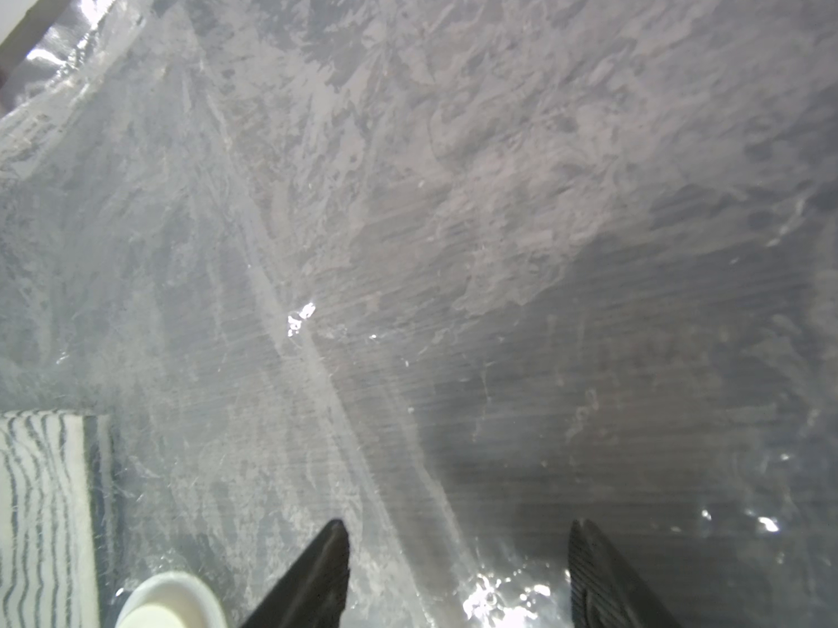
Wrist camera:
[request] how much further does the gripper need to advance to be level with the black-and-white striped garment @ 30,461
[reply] I'd say 10.4 cm.
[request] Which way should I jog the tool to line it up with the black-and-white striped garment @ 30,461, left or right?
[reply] Left, I think.
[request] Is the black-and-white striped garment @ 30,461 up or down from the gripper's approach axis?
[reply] It's down in the gripper's frame.
